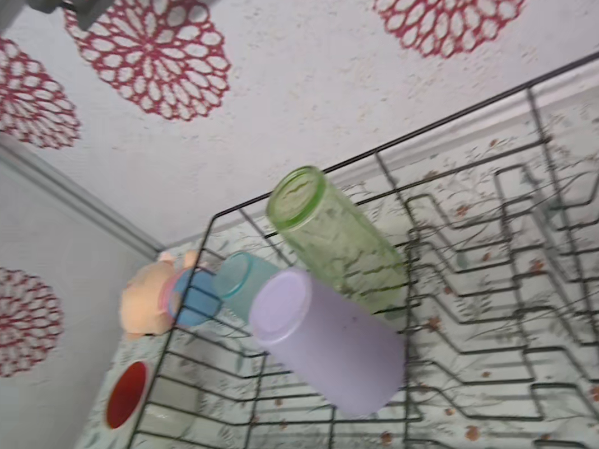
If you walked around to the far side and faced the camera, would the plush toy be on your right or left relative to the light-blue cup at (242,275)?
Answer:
right
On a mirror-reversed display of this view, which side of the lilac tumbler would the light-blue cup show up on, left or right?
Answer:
right
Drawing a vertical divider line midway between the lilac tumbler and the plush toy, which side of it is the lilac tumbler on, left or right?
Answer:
right
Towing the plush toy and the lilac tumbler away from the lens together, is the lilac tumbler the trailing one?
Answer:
yes
